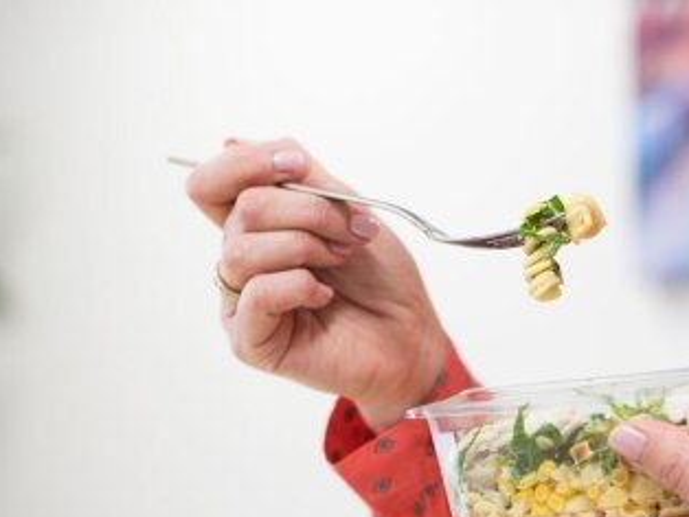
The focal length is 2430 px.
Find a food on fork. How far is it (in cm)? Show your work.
Location: (554, 237)
Edge pixels: (529, 294), (578, 193)
Size in the image = √((578 − 529)² + (294 − 193)²) = 112 px
True size ≈ 4.8 cm
Distance from the camera = focal length × true size / size in the image = 2430 × 4.8 / 112 = 104.1 cm
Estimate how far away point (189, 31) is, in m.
2.601
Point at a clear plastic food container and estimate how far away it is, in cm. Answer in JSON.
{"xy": [604, 489], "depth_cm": 93.6}
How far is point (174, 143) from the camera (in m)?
2.644
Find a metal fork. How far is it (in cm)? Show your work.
Location: (409, 215)
Edge pixels: (167, 158), (558, 224)
Size in the image = √((558 − 167)² + (224 − 158)²) = 397 px
True size ≈ 17.4 cm
Distance from the camera = focal length × true size / size in the image = 2430 × 17.4 / 397 = 106.5 cm
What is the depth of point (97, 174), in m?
2.766
